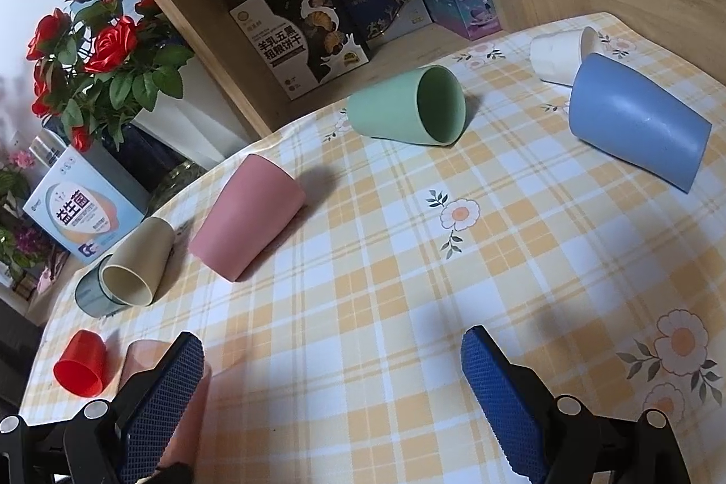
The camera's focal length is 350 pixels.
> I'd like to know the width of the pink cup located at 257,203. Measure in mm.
Approximately 64mm
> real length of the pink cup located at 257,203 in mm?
Approximately 105mm
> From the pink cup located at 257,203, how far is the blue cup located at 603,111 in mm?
Approximately 285mm
